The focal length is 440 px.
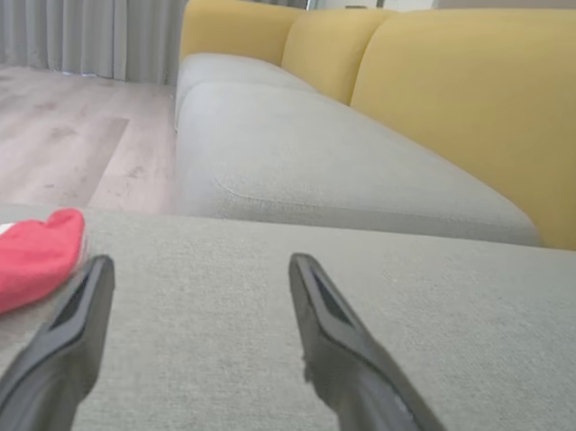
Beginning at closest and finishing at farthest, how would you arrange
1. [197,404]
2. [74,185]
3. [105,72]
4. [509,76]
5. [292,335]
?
1. [197,404]
2. [292,335]
3. [509,76]
4. [74,185]
5. [105,72]

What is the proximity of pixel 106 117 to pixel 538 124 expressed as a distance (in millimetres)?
1951

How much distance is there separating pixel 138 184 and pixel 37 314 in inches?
50.54

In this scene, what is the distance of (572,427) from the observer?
0.269m

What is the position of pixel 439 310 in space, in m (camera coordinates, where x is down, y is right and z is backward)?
(0.071, 0.110, -0.352)

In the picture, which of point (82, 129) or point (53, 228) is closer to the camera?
point (53, 228)

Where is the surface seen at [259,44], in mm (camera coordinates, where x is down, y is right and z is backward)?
(-1052, -183, -2759)

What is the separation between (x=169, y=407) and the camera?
0.211 metres

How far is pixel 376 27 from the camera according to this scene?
169.5 centimetres

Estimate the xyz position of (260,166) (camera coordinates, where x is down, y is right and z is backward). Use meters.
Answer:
(-0.079, -0.046, -0.720)

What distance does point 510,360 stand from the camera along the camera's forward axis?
31.3 cm

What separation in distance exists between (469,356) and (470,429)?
0.063 meters

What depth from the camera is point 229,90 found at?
4.401ft

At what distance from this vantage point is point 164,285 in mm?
302

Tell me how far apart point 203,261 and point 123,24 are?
348.6cm

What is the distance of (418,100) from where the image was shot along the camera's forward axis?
4.219ft

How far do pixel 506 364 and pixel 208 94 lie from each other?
117.2 cm

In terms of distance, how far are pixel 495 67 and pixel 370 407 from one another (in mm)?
1096

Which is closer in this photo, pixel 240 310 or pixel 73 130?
pixel 240 310

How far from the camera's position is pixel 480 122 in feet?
3.415

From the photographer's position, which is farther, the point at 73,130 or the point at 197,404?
the point at 73,130

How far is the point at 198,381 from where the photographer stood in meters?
0.230

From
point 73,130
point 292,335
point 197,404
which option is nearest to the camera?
point 197,404
